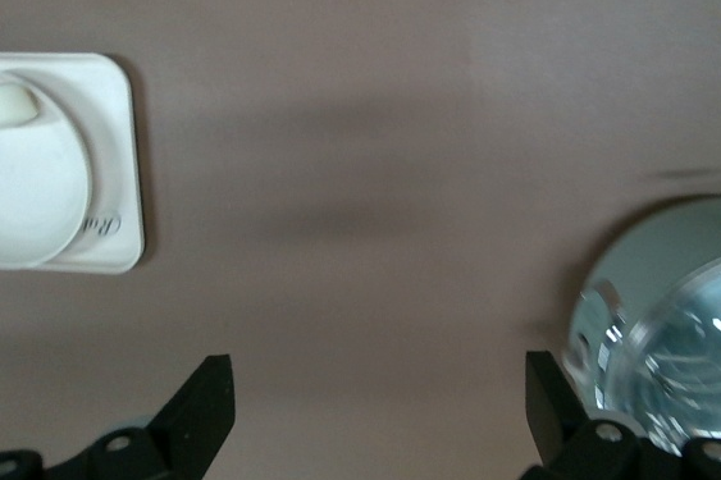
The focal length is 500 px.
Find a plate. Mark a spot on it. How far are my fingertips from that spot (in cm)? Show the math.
Where the fingertips would meet: at (380, 361), depth ≈ 16.4 cm
Plate: at (44, 156), depth ≈ 49.9 cm
Ahead = object depth - fingertip depth = 49.9 - 16.4 = 33.5 cm
Right of the fingertips ≈ -36.4 cm
Down from the fingertips ≈ -8.5 cm
Total distance = √(ahead² + right² + down²) = √(33.5² + (-36.4)² + (-8.5)²) = 50.2 cm
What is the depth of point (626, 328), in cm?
35.1
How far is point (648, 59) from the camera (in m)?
0.417
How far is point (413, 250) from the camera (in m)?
0.475
